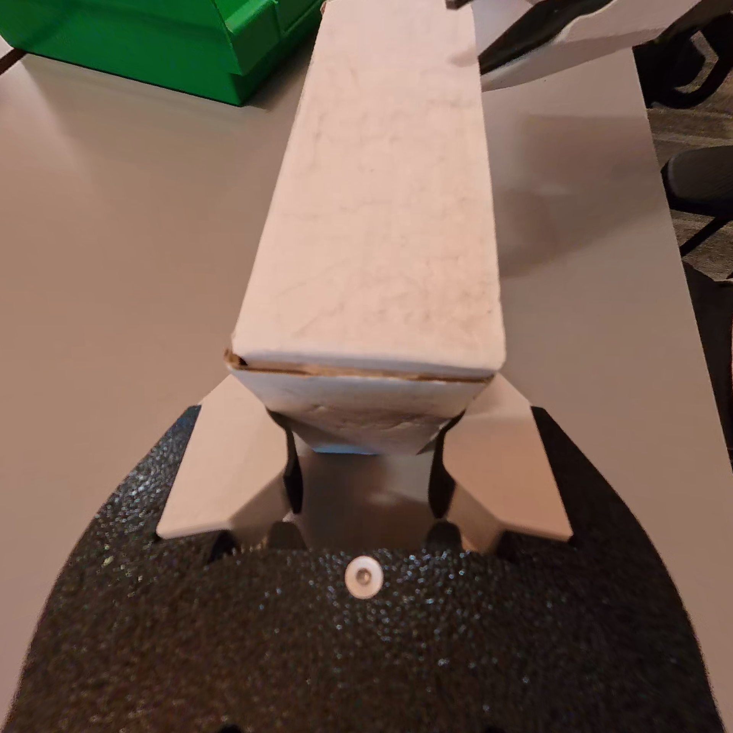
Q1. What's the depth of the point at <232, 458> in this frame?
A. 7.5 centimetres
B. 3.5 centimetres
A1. A

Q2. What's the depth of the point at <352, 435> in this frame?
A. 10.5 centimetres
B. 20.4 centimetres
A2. A

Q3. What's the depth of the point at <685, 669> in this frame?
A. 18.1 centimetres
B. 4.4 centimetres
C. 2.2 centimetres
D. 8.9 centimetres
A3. B

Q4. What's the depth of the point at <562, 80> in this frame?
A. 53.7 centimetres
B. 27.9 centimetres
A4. B

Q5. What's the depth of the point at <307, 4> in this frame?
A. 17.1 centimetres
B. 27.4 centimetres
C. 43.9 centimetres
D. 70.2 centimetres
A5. B

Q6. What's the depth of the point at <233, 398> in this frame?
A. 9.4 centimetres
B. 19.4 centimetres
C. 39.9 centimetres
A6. A

